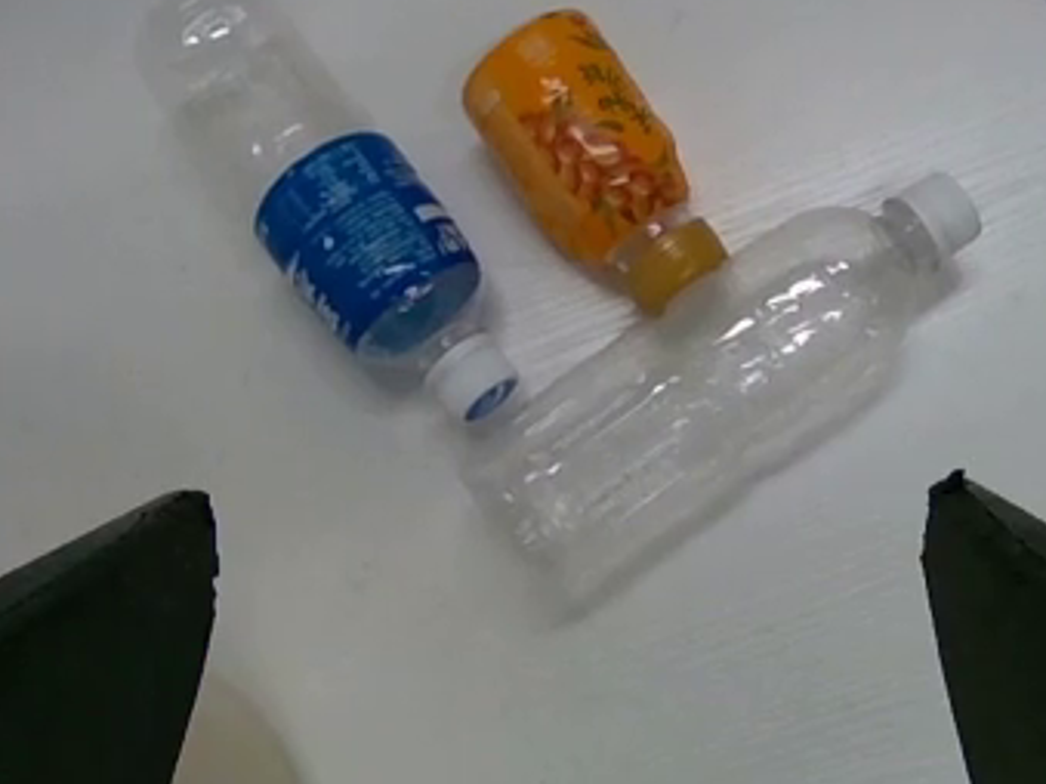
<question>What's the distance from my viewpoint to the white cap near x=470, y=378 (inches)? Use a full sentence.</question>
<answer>As far as I can tell, the white cap near x=470, y=378 is 17.9 inches from the camera.</answer>
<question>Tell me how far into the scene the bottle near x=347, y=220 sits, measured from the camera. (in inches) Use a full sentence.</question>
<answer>The camera sees the bottle near x=347, y=220 at a depth of 17.8 inches.</answer>
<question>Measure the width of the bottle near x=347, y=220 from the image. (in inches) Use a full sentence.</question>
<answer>The bottle near x=347, y=220 is approximately 2.4 inches in width.</answer>
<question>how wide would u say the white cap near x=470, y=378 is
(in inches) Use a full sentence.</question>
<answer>From the image, the width of the white cap near x=470, y=378 is estimated at 1.2 inches.</answer>
